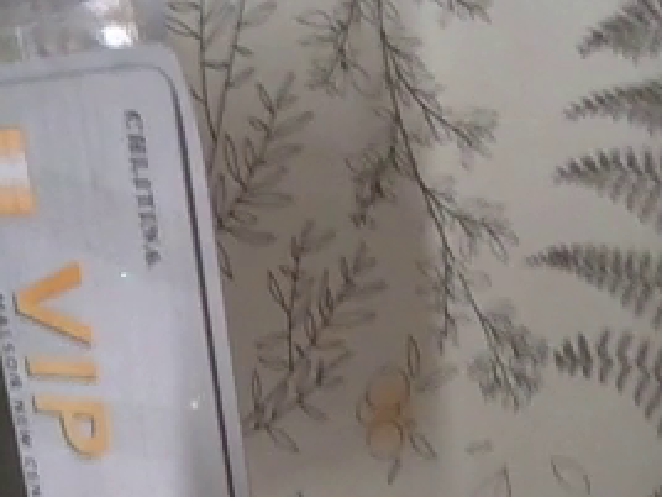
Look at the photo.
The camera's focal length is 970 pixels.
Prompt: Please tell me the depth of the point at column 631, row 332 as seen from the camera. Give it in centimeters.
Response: 21.6cm.

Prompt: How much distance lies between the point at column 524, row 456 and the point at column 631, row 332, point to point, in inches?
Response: 1.4in.

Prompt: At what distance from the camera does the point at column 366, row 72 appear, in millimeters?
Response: 188mm.

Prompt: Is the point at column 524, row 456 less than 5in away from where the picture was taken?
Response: Nope.

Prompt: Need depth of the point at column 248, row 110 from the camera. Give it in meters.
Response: 0.181m.

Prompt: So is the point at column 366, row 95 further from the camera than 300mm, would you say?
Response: Nope.

